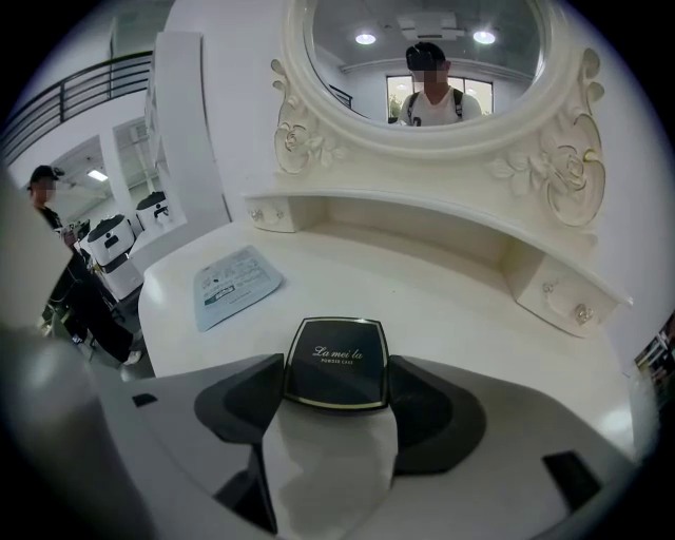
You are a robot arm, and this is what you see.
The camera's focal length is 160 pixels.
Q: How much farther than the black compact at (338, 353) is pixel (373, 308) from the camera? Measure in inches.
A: 2.5 inches.
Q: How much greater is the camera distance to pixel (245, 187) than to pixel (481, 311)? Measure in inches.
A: 18.1 inches.
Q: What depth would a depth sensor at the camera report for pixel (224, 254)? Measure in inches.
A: 10.7 inches.
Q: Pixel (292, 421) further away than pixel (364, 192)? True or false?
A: False.
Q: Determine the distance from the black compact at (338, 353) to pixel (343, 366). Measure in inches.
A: 0.3 inches.
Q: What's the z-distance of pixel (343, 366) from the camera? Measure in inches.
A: 3.5 inches.
